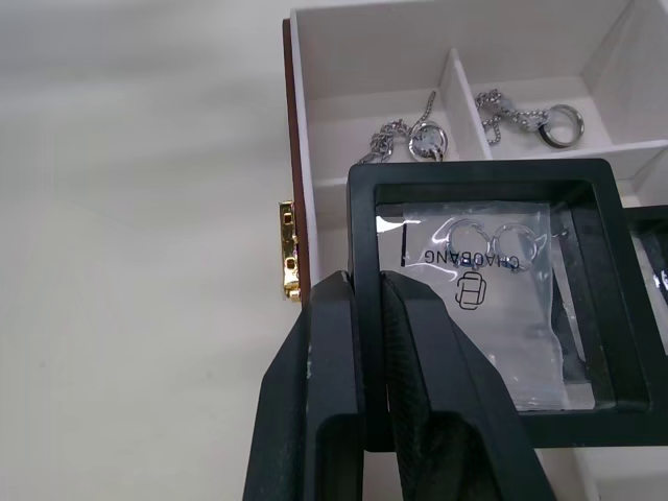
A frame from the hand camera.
Prompt: How much distance separates the camera from the point at (x=424, y=61), in mm? No need to be exact. Reply in plain English.
Response: Roughly 216 mm from the viewpoint.

Prompt: What is the distance between the camera and the point at (x=335, y=342), in mm? No need to be exact. Reply in plain English.
Response: That's 69 mm.

Prompt: Find the depth of the point at (x=329, y=32). Answer in mm. No need to be exact. Reply in plain English.
Response: The camera is 202 mm from the point at (x=329, y=32).

